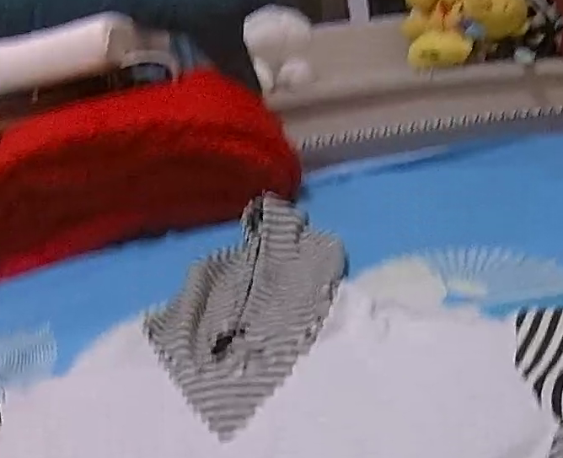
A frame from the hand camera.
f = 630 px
What depth does the camera see the spot at (490, 411) at (inches)? Just the number.
17.2
which one closer to camera, the spot at (123, 361) or the spot at (420, 200)?
spot at (123, 361)
Now find how far the spot at (420, 200) is from the spot at (554, 424). Report lengths in inches. Just the number.
24.2
Distance to the spot at (61, 42) exceeds distance to the spot at (554, 424) by how much (inches)? Just the number.
26.2
How far back from the lens is the spot at (187, 134) (inches)? Just the number.
39.2
Distance of the spot at (353, 320) from the lens (inches)? Just the number.
24.1
Distance, the spot at (490, 411) to the spot at (123, 361) (inches)? Just the number.
15.1
